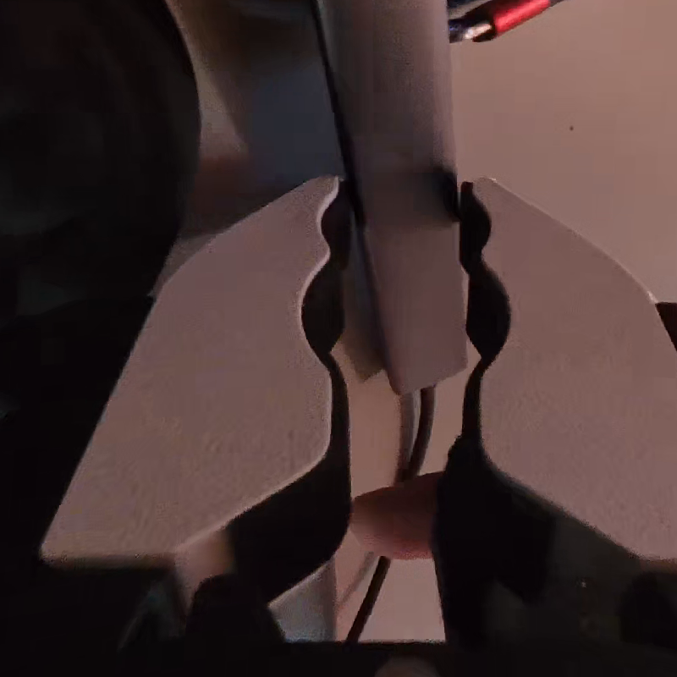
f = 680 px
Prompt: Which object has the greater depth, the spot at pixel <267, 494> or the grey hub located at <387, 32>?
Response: The grey hub located at <387, 32>.

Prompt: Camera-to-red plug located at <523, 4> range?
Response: Approx. 11.4 cm.

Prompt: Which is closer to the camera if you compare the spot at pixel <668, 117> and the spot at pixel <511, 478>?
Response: The spot at pixel <511, 478>.

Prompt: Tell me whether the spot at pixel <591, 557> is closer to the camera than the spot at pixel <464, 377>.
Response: Yes.

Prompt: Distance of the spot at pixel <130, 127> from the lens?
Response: Approx. 9.9 cm.

